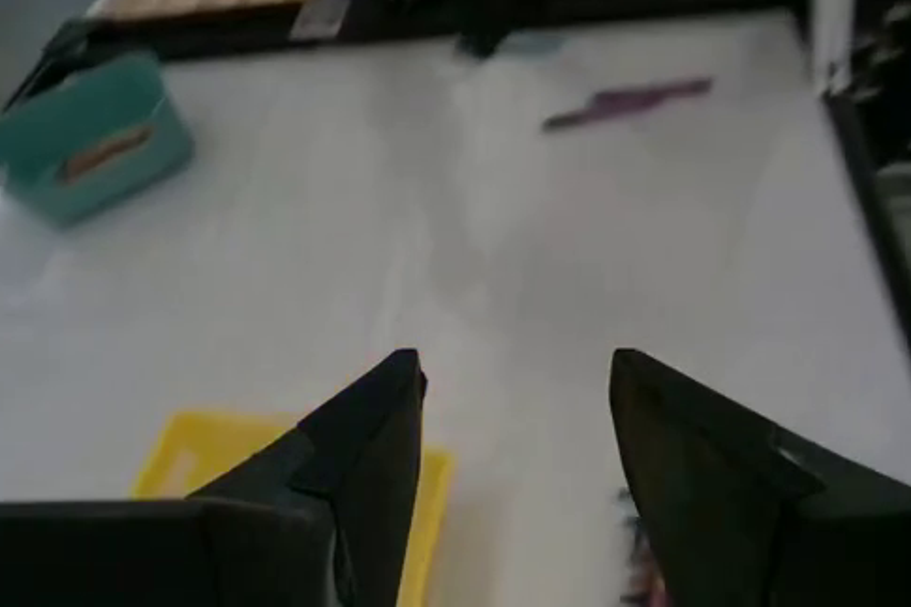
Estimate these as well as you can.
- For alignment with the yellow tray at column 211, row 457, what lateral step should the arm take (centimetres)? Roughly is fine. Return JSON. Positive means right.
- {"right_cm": -15}
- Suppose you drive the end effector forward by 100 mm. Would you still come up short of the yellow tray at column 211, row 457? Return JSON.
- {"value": true}
